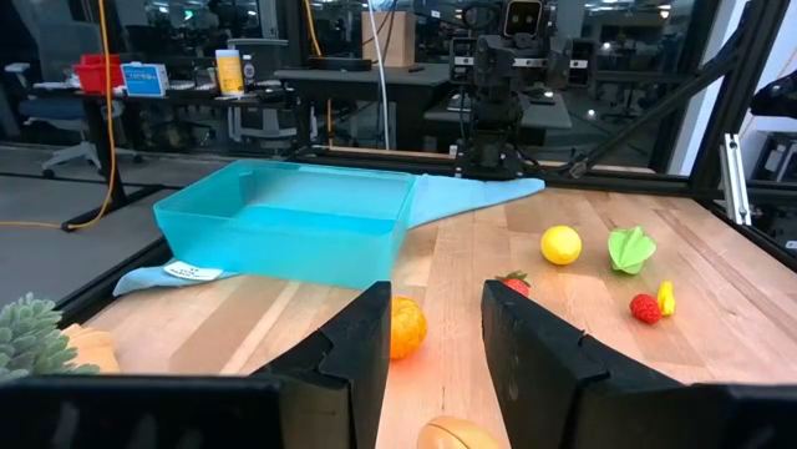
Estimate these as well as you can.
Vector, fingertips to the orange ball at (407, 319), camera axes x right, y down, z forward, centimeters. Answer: [-0.6, 5.0, 19.6]
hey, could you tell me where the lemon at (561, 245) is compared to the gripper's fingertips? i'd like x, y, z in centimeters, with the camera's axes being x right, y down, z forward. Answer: [16.5, -0.1, 33.5]
